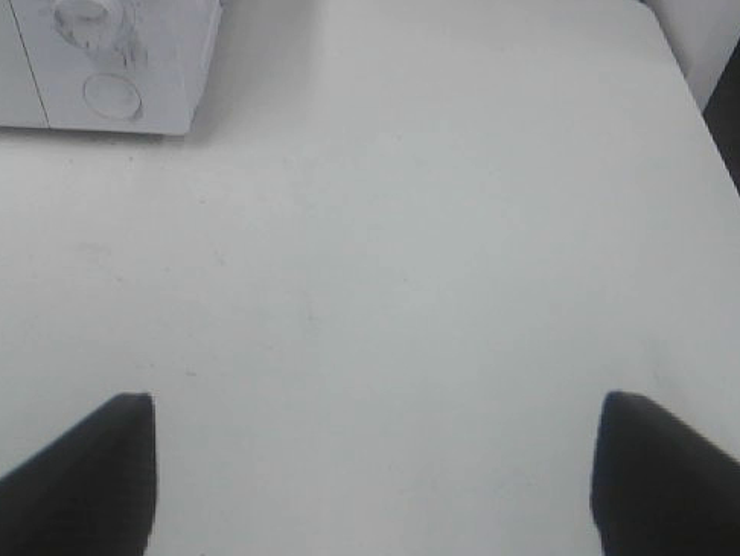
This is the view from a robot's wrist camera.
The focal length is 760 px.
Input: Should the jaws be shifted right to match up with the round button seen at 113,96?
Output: No
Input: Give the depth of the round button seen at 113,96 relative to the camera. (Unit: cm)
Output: It's about 49.6 cm away.
